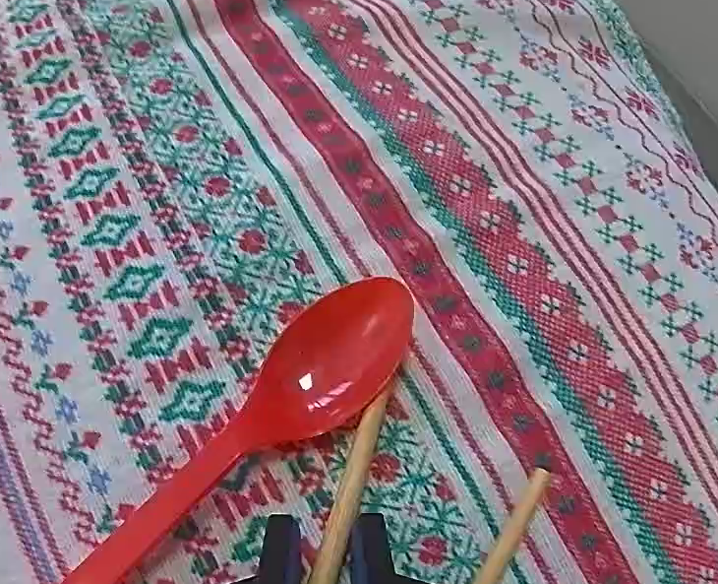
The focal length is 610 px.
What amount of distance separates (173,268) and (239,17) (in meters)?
0.106

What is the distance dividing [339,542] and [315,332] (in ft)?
0.163

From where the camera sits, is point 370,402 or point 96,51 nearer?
point 370,402

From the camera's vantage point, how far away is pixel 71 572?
0.111 meters

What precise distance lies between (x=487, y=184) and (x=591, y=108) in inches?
2.56

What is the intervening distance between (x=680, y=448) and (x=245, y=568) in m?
0.123

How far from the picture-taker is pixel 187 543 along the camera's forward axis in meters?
0.122

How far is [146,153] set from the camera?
0.550ft

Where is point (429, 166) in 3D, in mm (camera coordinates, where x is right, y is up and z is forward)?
(21, 38, 178)

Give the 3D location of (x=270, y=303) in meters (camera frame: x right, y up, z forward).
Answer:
(-0.022, -0.003, 0.151)

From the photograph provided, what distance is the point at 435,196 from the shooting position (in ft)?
0.575

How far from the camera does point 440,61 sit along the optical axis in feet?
0.667

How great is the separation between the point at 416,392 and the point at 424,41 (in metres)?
0.132

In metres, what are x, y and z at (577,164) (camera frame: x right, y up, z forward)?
(0.073, 0.044, 0.191)

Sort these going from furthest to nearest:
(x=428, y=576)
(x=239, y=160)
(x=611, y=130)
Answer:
1. (x=611, y=130)
2. (x=239, y=160)
3. (x=428, y=576)

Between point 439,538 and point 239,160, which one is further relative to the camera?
point 239,160

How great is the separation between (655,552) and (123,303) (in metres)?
0.154

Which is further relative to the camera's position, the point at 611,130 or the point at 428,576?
the point at 611,130

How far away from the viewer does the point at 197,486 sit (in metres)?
0.126

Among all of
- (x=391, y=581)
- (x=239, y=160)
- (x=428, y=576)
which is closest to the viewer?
(x=391, y=581)

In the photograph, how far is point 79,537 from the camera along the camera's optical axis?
0.118 metres

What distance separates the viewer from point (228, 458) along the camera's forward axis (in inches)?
5.10

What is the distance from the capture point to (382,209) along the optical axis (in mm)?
169
